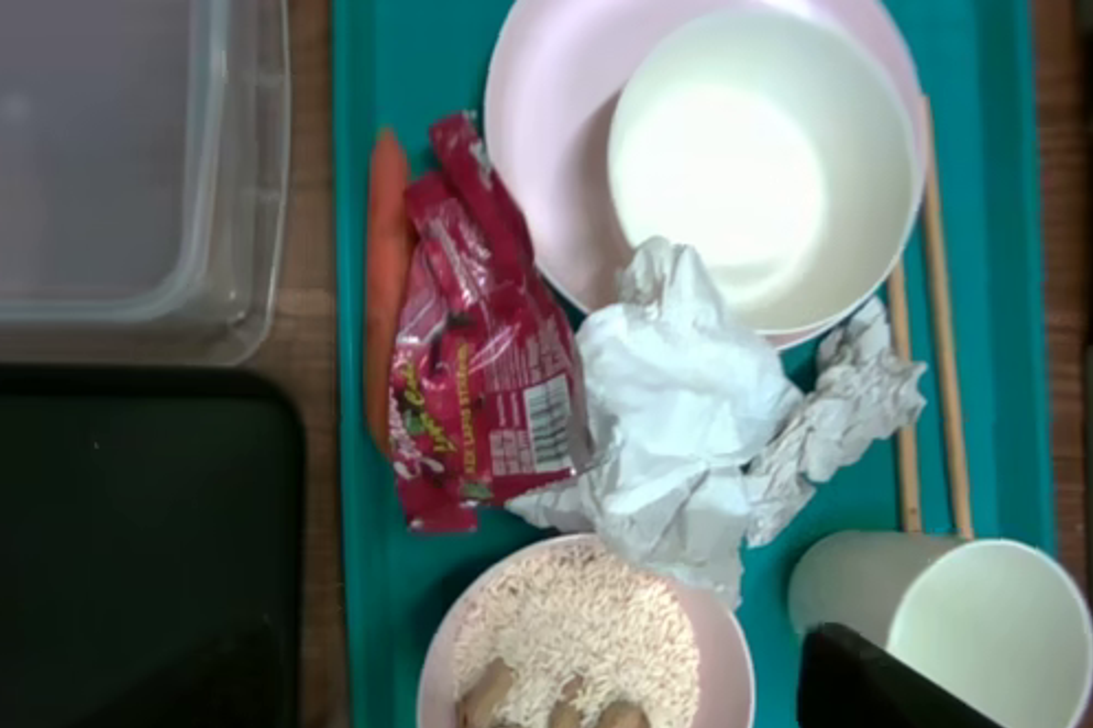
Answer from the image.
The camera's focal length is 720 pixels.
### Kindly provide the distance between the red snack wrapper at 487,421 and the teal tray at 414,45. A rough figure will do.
16 centimetres

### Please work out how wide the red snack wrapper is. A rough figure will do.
6 centimetres

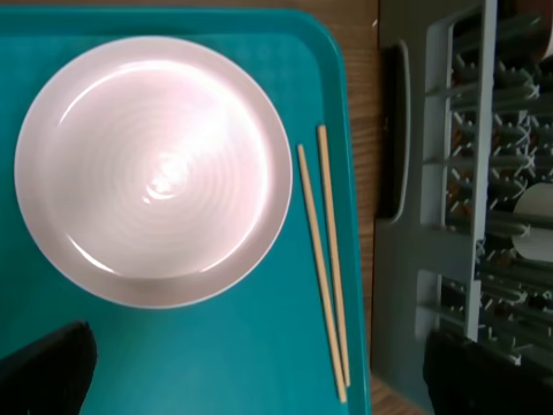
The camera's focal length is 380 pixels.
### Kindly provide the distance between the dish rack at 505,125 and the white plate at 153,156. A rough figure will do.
33 centimetres

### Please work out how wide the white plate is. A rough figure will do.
18 centimetres

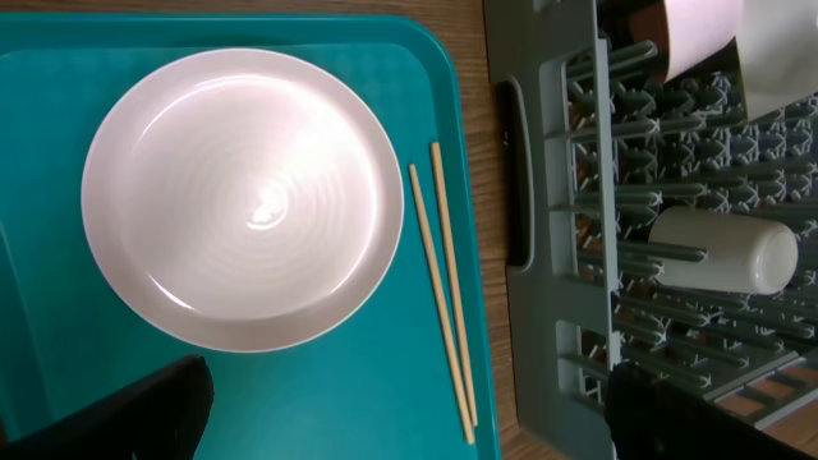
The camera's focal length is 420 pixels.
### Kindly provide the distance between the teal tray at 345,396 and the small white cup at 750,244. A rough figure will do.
33 centimetres

